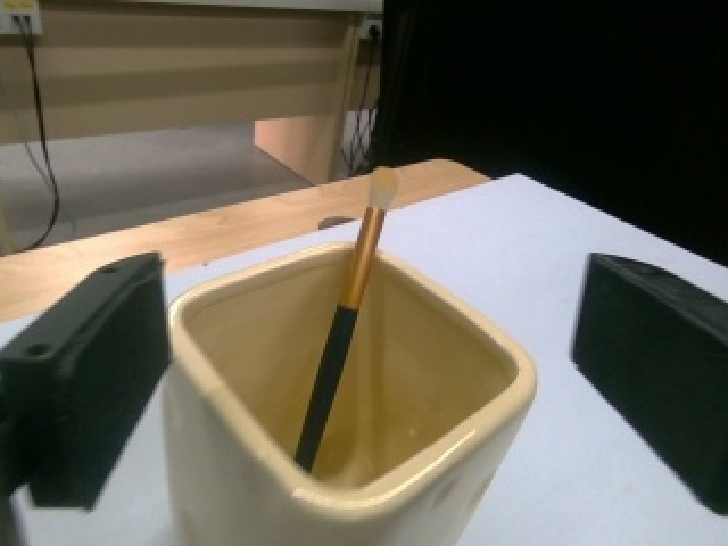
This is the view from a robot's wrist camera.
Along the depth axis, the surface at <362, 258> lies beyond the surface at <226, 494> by 0.049m.
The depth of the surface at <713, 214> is 0.967m.
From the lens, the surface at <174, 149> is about 2.173m away.
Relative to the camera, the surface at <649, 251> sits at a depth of 0.470m.
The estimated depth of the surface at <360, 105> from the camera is 1.902m.
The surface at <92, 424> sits 0.069m from the camera.
